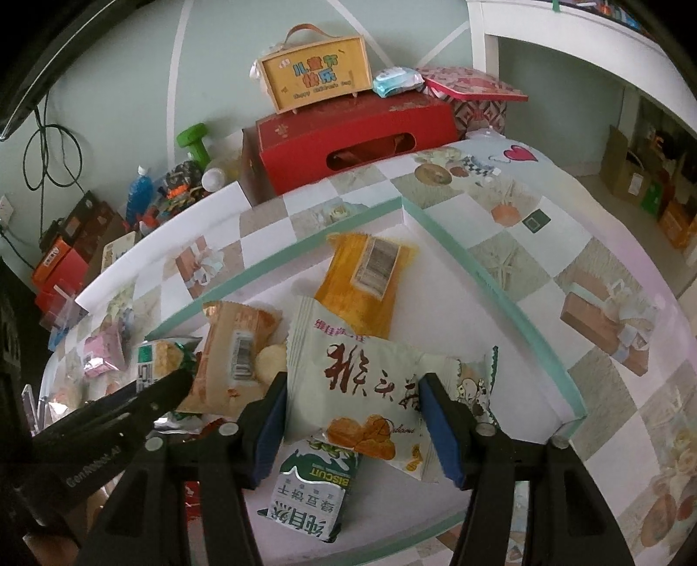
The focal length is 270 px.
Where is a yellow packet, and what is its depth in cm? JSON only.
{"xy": [361, 278], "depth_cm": 16.5}
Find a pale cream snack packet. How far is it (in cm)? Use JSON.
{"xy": [361, 370], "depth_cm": 10.7}
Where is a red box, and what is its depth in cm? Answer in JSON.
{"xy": [348, 139], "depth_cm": 35.5}
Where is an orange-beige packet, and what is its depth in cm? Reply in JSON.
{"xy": [237, 348], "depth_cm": 16.4}
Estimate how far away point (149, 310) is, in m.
0.264
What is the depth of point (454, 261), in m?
0.200
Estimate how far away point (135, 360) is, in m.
0.236
